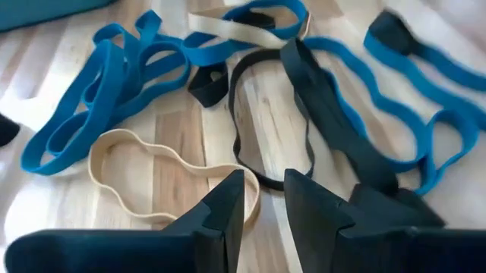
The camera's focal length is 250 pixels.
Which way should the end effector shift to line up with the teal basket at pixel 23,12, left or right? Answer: Left.
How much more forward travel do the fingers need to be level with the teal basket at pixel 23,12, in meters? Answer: 0.270m.
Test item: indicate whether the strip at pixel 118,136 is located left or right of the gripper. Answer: Left.
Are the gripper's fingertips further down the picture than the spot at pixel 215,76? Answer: Yes.
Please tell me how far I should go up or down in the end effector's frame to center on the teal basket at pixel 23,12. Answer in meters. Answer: 0.103m up.
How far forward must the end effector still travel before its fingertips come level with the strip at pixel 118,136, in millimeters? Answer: 105mm.
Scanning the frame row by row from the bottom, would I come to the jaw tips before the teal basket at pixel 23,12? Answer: Yes.
